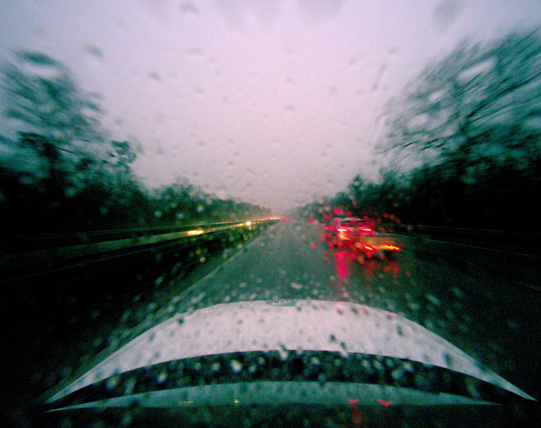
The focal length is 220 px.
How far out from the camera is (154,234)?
6.85m

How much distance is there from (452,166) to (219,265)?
1152 inches

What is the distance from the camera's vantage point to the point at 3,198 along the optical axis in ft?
84.0

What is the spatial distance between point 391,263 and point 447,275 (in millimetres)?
1587

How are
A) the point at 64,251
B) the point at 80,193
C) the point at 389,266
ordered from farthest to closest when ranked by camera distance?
the point at 80,193
the point at 389,266
the point at 64,251

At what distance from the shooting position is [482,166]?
21994 millimetres

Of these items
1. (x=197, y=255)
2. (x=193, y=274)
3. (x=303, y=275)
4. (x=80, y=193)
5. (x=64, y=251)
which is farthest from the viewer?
(x=80, y=193)

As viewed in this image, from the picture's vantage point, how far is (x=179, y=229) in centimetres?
857

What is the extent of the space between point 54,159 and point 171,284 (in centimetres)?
4050

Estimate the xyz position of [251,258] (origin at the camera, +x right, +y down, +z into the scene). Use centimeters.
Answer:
(-74, 169, 853)

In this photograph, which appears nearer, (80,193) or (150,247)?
(150,247)

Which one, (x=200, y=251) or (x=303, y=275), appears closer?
(x=303, y=275)

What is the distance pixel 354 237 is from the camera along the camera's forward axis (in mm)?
9918

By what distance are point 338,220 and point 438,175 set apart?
82.3 feet

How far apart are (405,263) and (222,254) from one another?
23.1 feet

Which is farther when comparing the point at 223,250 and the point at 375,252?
the point at 223,250

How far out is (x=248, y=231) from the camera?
18338 millimetres

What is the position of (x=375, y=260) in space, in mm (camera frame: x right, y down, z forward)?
(3400, 1480, 6928)

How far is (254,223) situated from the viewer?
102 feet

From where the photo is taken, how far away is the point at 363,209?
9884 mm

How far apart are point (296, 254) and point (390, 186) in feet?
14.0

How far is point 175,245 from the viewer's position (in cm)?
780

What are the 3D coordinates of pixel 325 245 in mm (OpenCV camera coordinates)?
(2987, 1718, 11816)
